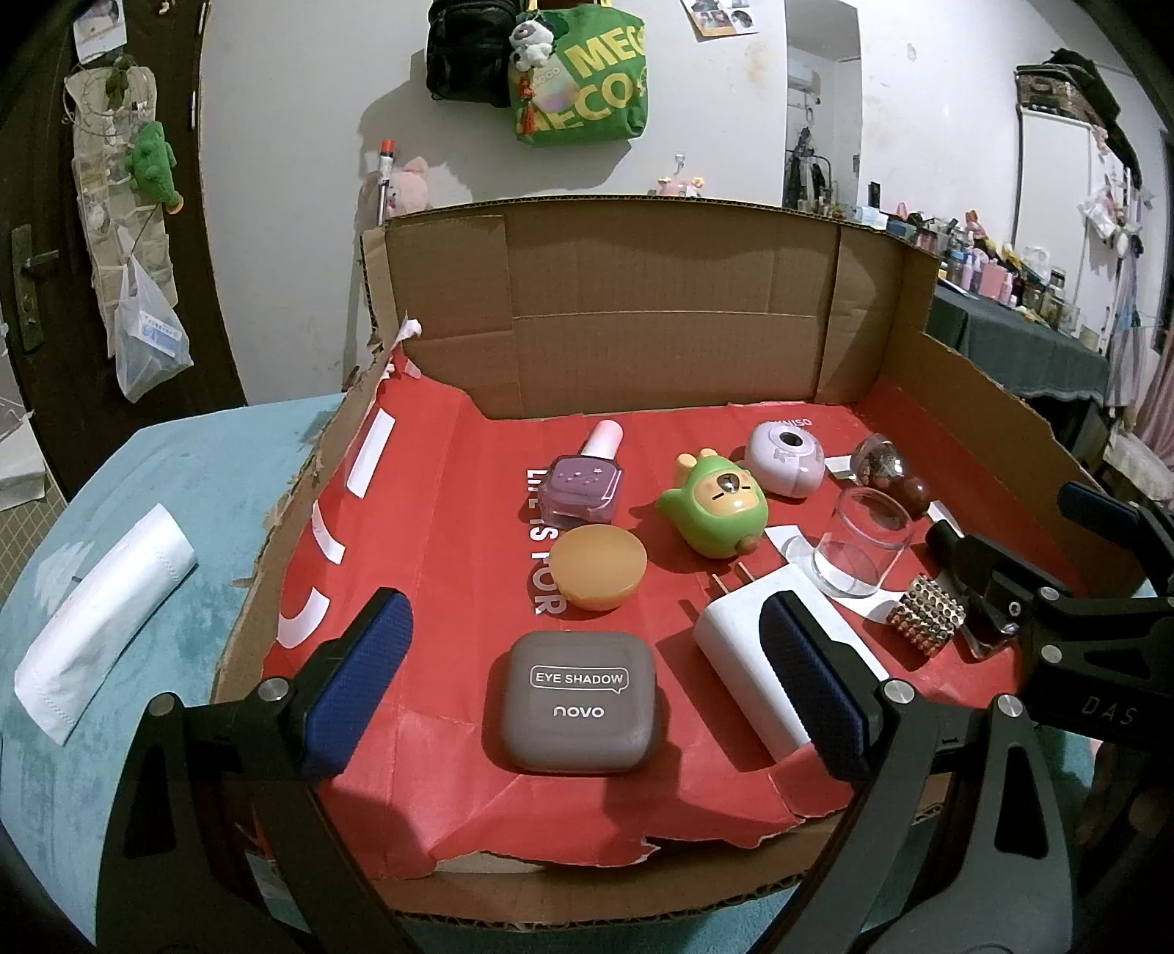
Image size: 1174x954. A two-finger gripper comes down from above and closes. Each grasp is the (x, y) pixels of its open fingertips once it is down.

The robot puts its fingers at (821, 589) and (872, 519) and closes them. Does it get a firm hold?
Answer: Yes

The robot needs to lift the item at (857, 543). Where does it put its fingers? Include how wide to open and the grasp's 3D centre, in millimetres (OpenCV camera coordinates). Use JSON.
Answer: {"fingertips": [[802, 525], [910, 586]], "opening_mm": 61, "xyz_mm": [123, 39, 174]}

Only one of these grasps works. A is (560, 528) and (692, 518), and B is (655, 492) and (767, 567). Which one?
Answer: B

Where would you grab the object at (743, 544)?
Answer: [[655, 490], [770, 568]]

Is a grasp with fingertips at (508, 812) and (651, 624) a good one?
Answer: Yes

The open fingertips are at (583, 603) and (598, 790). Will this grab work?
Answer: No

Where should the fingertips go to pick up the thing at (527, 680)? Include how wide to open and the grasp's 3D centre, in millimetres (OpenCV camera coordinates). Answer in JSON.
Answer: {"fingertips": [[474, 706], [686, 703]], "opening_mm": 69, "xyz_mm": [-1, 77, 130]}

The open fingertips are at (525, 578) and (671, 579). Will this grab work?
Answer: Yes

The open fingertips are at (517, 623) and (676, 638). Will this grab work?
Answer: No

